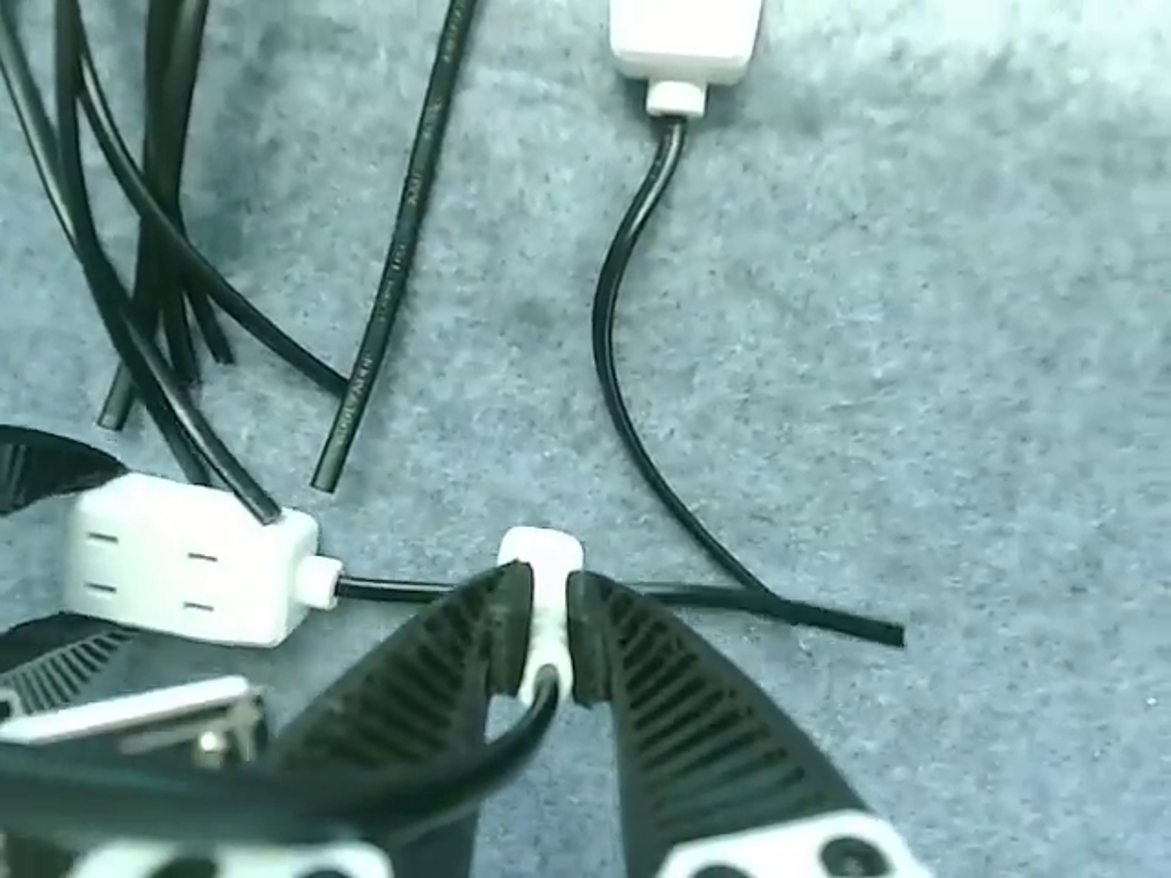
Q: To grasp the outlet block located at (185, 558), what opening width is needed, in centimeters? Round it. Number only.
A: 3
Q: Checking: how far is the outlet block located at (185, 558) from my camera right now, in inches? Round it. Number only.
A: 7
